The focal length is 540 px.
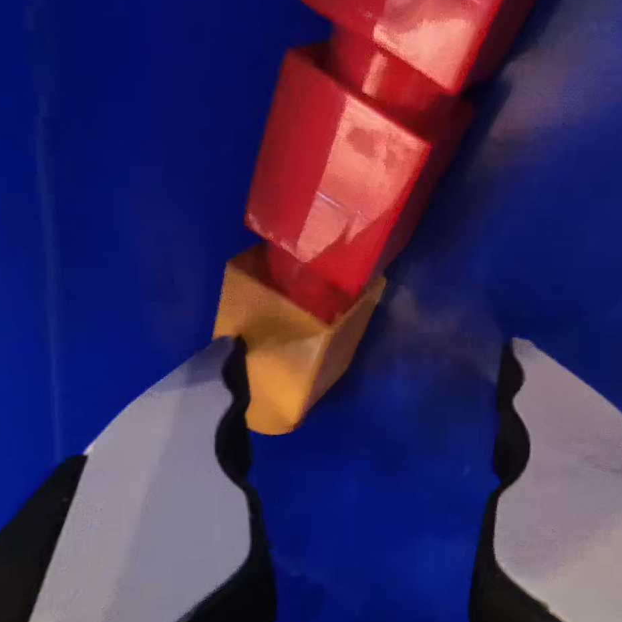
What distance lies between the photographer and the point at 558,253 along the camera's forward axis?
124 millimetres

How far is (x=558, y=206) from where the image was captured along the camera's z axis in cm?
11.9

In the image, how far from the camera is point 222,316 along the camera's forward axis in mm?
140

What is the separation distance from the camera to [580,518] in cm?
7.0

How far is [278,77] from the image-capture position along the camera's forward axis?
0.108 meters

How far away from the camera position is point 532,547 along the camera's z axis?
0.066 m

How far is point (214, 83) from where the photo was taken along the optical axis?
0.323 feet

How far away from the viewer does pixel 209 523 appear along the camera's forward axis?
76 millimetres
